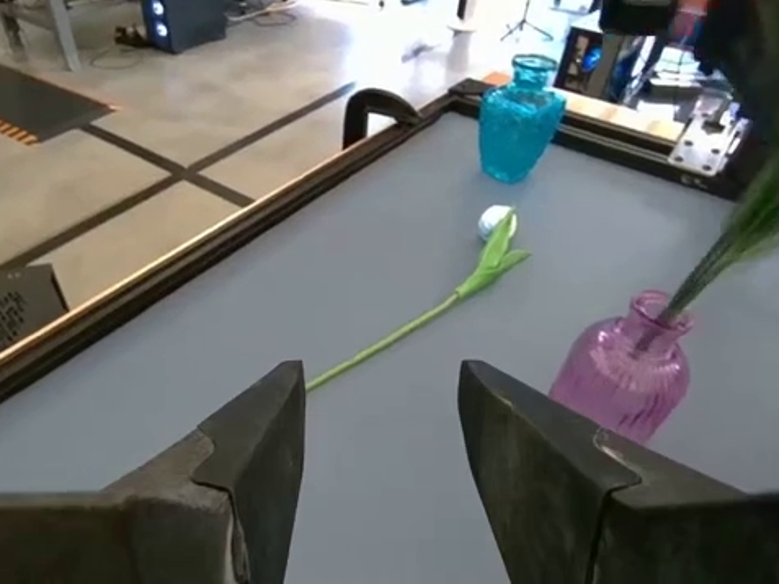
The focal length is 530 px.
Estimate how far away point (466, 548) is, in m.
0.30
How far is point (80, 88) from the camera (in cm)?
277.7
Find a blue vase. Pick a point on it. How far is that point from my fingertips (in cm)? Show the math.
Where the fingertips would meet: at (382, 388), depth ~ 11.0 cm
Blue vase: at (521, 108), depth ~ 55.1 cm
Forward = object depth - fingertip depth = 55.1 - 11.0 = 44.1 cm
Right of the fingertips ~ 18.6 cm
Down from the fingertips ~ -21.5 cm
Straight-line distance = sqrt(forward**2 + right**2 + down**2) = sqrt(44.1**2 + 18.6**2 + (-21.5)**2) = 52.5 cm
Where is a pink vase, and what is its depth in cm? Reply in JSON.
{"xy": [624, 377], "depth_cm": 27.7}
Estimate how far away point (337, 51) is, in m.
3.37
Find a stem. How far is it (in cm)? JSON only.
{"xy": [443, 307], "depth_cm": 44.8}
